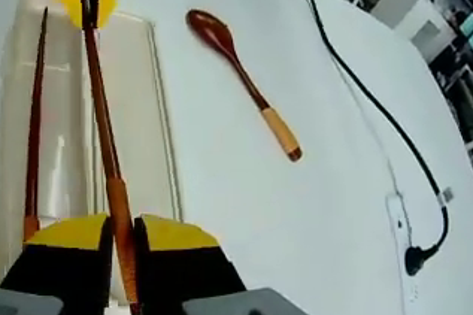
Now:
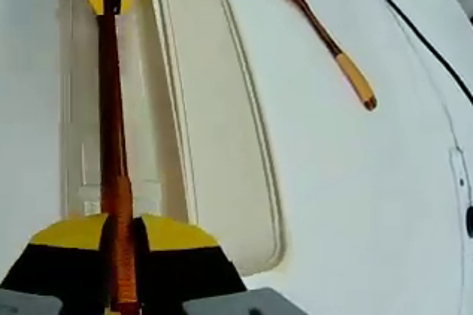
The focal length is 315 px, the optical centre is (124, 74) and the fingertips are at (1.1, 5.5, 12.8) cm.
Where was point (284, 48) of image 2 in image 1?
[209, 105]
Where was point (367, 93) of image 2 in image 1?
[292, 145]
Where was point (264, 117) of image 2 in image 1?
[179, 175]
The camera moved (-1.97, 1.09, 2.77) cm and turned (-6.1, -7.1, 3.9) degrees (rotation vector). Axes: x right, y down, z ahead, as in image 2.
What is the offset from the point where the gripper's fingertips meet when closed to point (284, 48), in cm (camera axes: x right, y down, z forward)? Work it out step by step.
In image 1: (209, 105)
Lens distortion: too large to triangulate
Depth by eye ~ 22.0 cm
Right of the camera ~ 12.3 cm
Down from the camera ~ -2.0 cm
Offset = (right, down, depth) - fingertips = (12.3, -2.0, 22.0) - (1.1, 5.5, 12.8) = (11.2, -7.5, 9.2) cm
Between the fingers? no
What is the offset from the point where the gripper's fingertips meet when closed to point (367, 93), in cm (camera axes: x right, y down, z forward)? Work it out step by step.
In image 1: (292, 145)
Lens distortion: too large to triangulate
Depth by eye ~ 20.3 cm
Right of the camera ~ 20.0 cm
Down from the camera ~ 1.6 cm
Offset = (right, down, depth) - fingertips = (20.0, 1.6, 20.3) - (1.1, 5.5, 12.8) = (18.9, -3.9, 7.5) cm
Between the fingers? no
